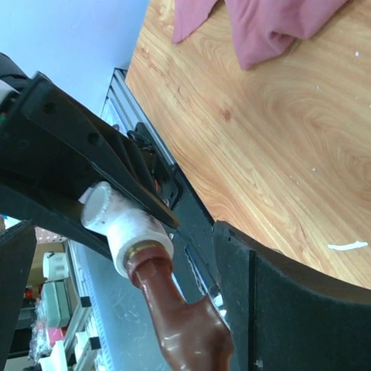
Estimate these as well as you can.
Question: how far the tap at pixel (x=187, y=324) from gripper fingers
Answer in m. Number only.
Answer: 0.059

